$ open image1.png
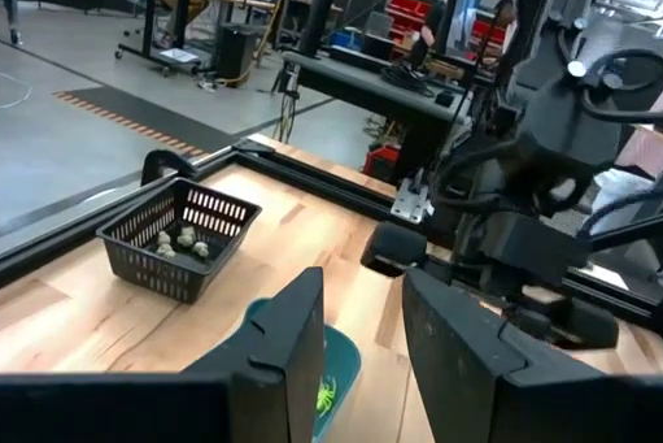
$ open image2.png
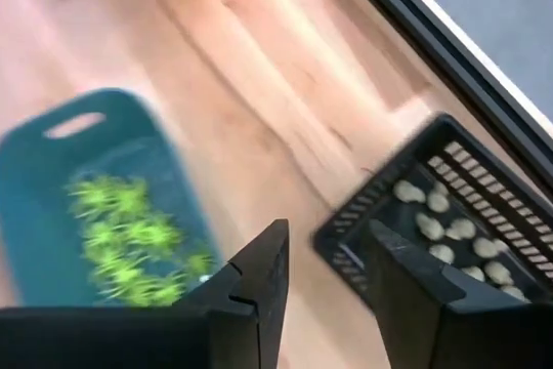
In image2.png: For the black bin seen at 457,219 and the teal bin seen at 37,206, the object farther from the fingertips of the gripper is the teal bin.
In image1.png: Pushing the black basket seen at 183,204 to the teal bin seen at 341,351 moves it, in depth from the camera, closer
